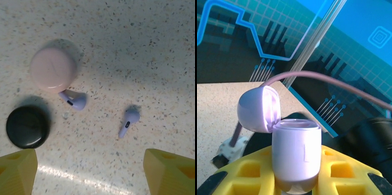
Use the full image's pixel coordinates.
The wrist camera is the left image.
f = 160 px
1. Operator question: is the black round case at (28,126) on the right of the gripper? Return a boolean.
false
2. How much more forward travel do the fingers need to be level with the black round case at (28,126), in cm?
7.2
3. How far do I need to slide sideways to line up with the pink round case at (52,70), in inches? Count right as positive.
-1.5
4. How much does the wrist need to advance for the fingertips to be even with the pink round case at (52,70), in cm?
9.3
